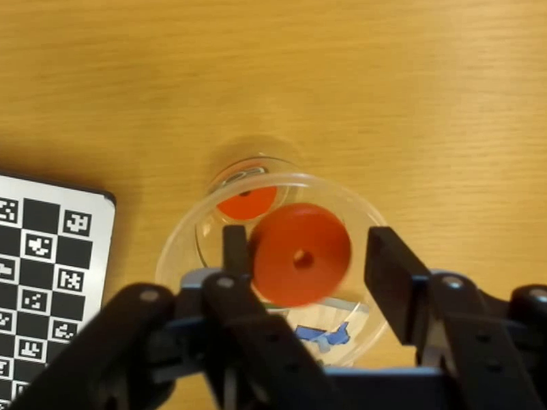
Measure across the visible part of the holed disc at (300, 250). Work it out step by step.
Actual size ~ 3.7 cm
Edges: (299, 203), (303, 306)
Apparent size = sqrt((303 - 299)**2 + (306 - 203)**2) = 103 px
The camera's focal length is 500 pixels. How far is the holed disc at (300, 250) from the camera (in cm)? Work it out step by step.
Distance from the camera = focal length * actual size / apparent size = 500 * 3.7 / 103 = 18.0 cm
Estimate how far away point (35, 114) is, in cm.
27.7
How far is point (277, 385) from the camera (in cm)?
8.3
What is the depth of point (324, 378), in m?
0.084
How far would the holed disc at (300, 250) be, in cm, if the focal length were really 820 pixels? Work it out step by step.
Distance from the camera = focal length * actual size / apparent size = 820 * 3.7 / 103 = 29.5 cm
